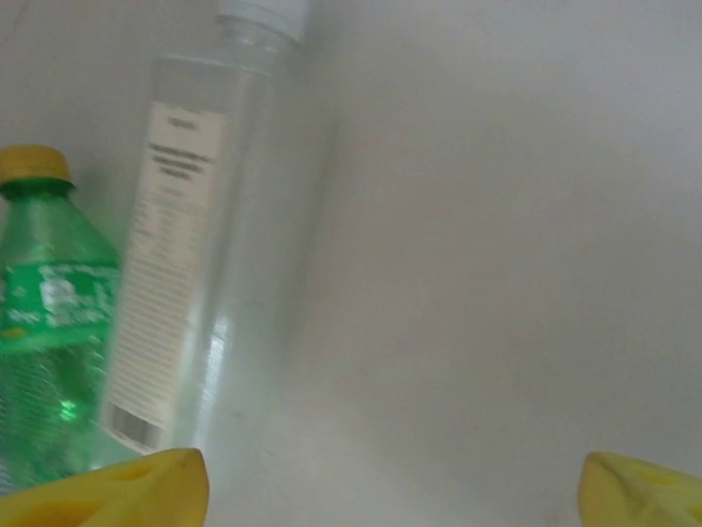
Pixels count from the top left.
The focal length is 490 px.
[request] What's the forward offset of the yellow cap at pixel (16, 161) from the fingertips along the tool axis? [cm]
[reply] ~15.8 cm
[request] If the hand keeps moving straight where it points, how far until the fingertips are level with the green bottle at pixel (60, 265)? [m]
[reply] ~0.126 m
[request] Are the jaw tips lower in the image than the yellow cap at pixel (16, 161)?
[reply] yes
